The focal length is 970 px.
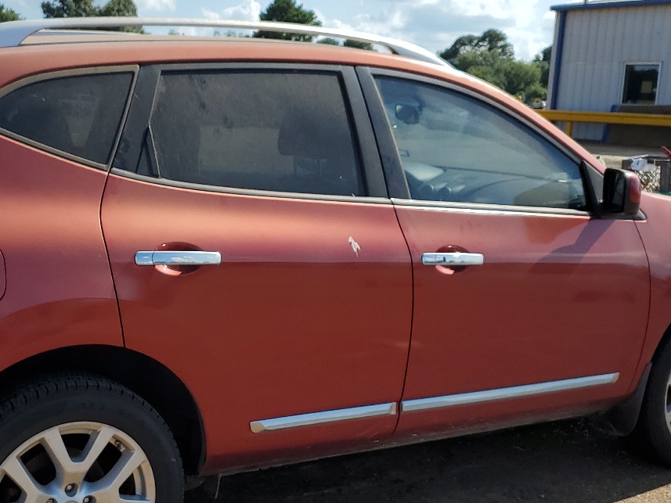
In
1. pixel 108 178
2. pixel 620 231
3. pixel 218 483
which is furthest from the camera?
pixel 620 231

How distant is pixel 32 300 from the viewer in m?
2.56

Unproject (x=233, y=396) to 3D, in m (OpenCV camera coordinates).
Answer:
(-0.32, 0.45, 3.02)

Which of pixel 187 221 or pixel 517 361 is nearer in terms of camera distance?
pixel 187 221

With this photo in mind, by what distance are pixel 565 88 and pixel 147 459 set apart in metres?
33.3

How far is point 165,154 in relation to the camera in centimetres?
296

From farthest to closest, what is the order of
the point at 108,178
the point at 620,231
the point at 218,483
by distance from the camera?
1. the point at 620,231
2. the point at 218,483
3. the point at 108,178

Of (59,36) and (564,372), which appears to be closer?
(59,36)

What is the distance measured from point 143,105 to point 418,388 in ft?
4.51

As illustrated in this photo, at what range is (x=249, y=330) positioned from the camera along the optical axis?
3002 millimetres

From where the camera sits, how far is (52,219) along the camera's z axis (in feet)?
8.73

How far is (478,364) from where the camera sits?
3.59 metres

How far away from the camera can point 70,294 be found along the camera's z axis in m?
2.63

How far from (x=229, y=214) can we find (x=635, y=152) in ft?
86.1

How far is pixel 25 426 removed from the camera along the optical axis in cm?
259

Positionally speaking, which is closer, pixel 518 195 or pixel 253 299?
pixel 253 299

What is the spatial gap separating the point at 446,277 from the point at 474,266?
0.13 meters

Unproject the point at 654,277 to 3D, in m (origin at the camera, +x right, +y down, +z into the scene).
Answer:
(1.27, 0.11, 4.06)

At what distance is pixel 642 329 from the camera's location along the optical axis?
409cm

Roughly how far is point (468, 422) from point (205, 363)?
1197 mm

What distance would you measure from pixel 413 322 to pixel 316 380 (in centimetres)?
41

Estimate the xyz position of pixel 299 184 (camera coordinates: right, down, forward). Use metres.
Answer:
(-0.12, -0.22, 3.22)

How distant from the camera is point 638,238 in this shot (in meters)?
4.06
